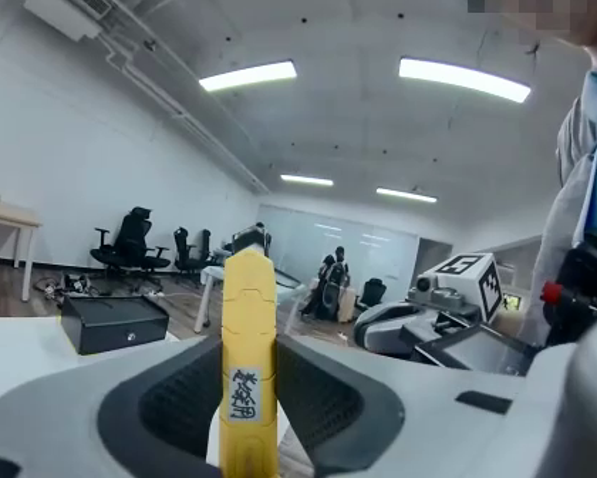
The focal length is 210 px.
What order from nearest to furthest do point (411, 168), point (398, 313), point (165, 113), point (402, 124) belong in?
point (398, 313)
point (165, 113)
point (402, 124)
point (411, 168)

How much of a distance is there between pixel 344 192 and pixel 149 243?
4.76 metres

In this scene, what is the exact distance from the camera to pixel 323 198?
228.60 inches

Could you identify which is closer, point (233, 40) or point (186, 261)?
point (233, 40)

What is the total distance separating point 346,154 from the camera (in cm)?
502.1

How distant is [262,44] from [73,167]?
295.0 centimetres

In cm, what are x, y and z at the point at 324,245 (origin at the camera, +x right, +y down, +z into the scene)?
(68.5, 16.6, 567.0)

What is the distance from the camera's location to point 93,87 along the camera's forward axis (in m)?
1.57

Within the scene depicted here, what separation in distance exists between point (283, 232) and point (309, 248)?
0.83 meters

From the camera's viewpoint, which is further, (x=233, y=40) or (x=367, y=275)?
(x=367, y=275)

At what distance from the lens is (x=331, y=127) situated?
4.02 meters

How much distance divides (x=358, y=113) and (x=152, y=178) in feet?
12.14

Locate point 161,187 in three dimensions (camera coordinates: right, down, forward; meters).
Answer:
(-2.329, -0.908, 3.137)

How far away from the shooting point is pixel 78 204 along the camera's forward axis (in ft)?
6.02

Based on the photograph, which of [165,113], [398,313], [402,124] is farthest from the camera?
[402,124]

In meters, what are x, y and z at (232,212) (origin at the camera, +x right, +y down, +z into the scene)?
(-1.749, -0.710, 5.515)

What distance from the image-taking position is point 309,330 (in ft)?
11.02

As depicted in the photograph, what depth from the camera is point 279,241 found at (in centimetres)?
593.8

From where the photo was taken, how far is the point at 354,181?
5.67 m

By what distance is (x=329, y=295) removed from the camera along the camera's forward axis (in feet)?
13.84

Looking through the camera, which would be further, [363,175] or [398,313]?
[363,175]

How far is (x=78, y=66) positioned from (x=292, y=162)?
205.62 inches

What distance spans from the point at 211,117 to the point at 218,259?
10.648ft
